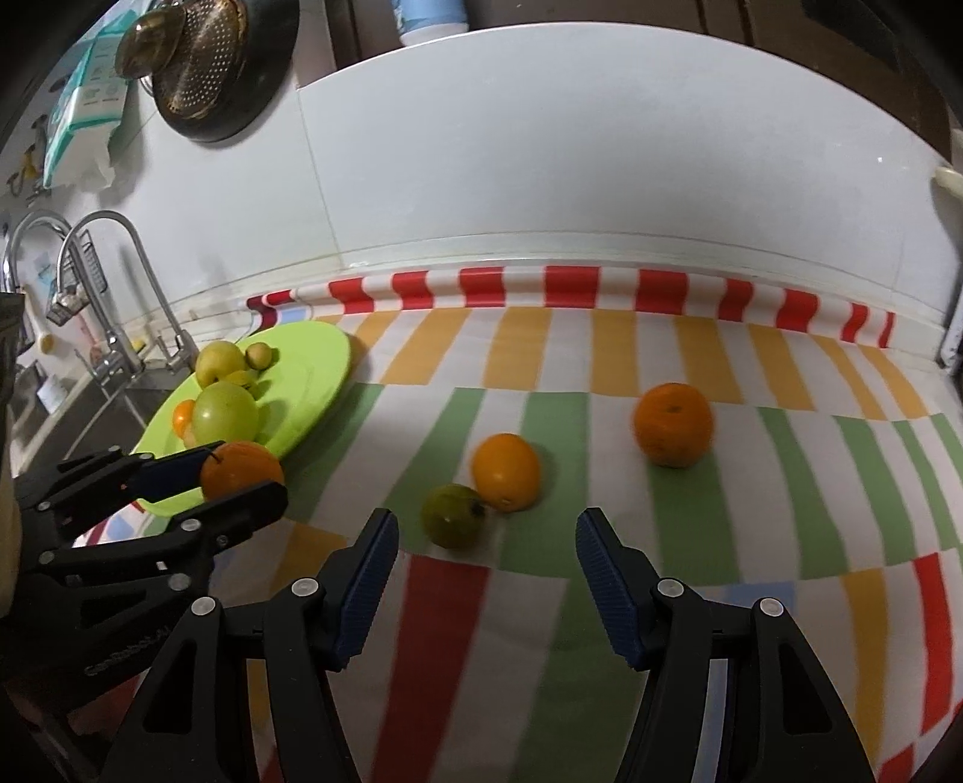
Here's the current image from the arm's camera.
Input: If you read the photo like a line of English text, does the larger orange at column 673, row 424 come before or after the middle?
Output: After.
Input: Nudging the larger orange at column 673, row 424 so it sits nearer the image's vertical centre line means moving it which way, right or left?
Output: Left.
